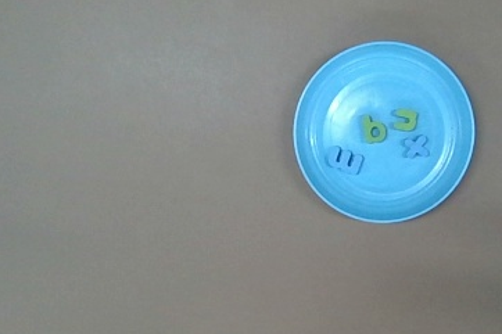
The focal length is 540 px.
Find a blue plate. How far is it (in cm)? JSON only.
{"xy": [447, 81], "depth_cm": 58.8}
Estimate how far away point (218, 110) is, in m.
0.626
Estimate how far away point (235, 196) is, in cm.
63.7
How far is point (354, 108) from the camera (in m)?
0.609
